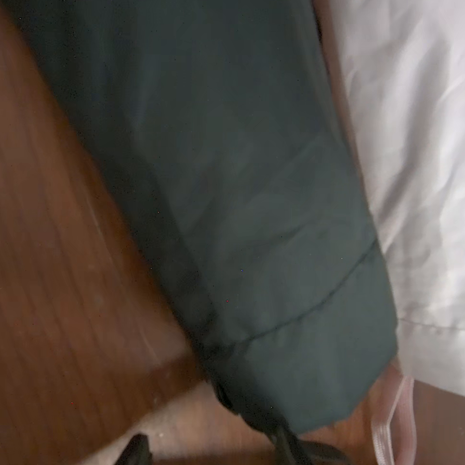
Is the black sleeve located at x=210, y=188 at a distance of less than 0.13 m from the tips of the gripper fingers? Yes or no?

Yes.

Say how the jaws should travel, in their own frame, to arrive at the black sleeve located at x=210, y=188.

Left 0.001 m / up 0.069 m / forward 0.008 m.

